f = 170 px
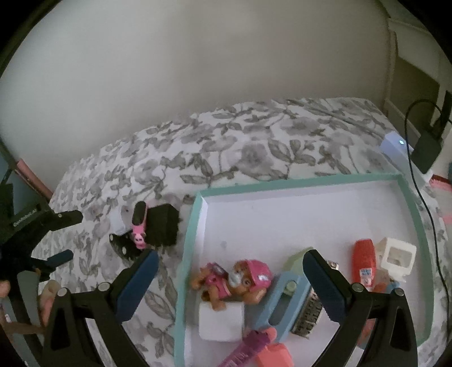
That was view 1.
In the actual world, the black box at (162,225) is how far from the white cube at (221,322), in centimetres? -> 14
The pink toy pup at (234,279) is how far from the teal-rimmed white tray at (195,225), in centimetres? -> 8
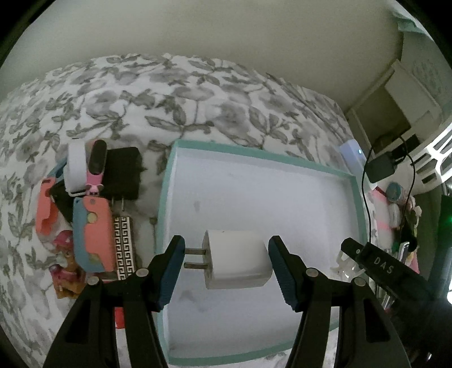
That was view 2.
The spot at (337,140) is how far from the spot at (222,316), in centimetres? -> 38
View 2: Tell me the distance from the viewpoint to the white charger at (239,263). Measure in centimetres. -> 10
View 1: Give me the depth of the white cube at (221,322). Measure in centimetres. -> 13
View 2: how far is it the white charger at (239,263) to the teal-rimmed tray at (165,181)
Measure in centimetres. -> 10
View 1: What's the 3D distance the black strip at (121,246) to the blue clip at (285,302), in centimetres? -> 22
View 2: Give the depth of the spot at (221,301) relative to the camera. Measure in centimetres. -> 16
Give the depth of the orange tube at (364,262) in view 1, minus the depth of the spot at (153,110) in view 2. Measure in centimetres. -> -9
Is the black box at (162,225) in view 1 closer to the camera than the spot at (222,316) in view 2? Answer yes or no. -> no
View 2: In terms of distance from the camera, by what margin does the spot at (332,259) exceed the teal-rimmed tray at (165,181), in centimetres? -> 5
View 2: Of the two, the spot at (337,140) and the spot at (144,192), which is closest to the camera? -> spot at (144,192)
